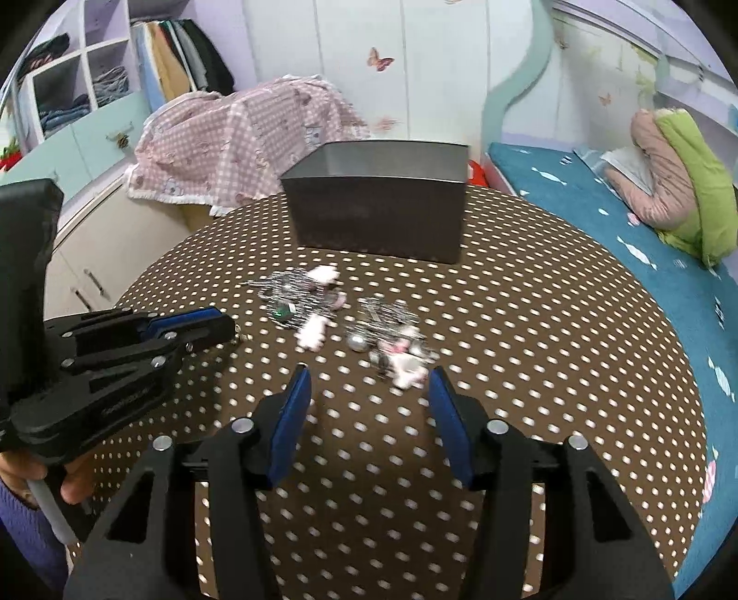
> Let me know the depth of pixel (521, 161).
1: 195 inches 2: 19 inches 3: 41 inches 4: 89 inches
3: 41 inches
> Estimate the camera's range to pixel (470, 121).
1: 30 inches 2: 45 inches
2: 45 inches
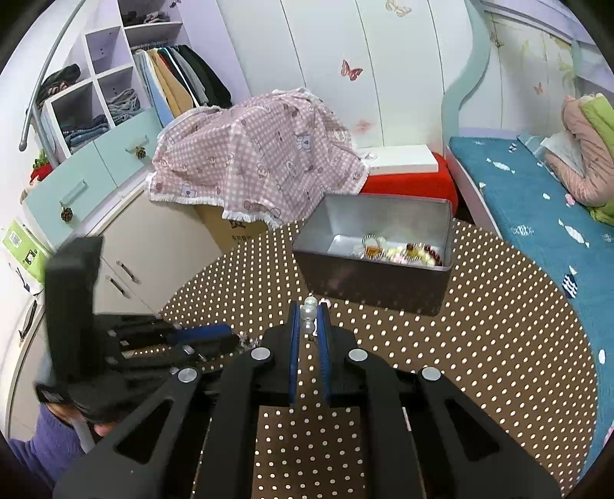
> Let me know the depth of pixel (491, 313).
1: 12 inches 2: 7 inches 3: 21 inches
2: 7 inches
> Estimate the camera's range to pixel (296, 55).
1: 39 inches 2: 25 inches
1: 39 inches
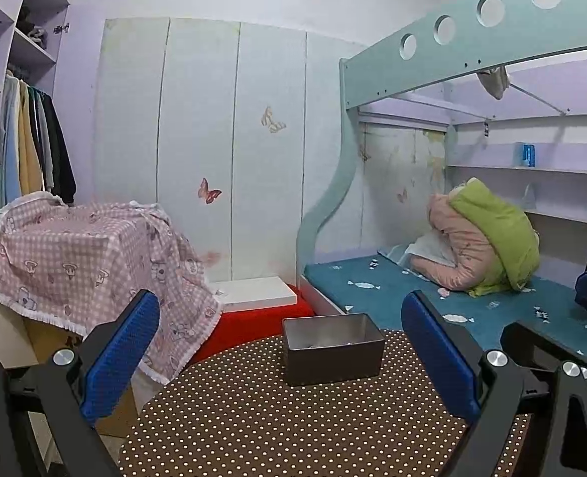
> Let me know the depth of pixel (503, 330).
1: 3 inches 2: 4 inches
2: 4 inches
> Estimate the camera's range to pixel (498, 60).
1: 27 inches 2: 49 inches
1: 27 inches
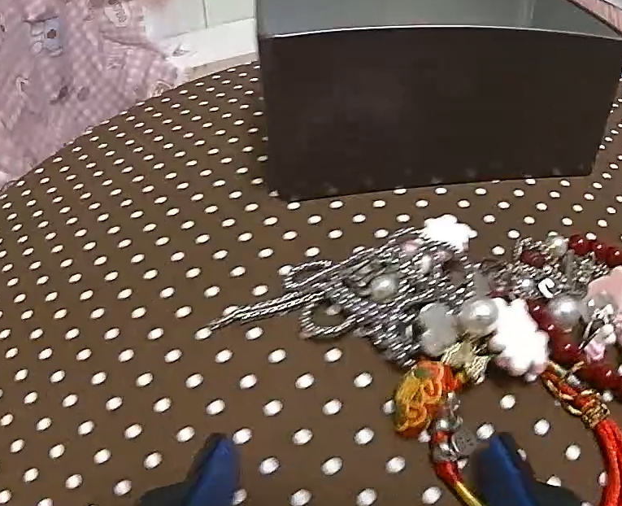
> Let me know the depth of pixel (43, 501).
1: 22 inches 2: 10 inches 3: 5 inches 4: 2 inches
3: 5 inches
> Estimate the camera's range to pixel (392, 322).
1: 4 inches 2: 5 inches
2: 5 inches
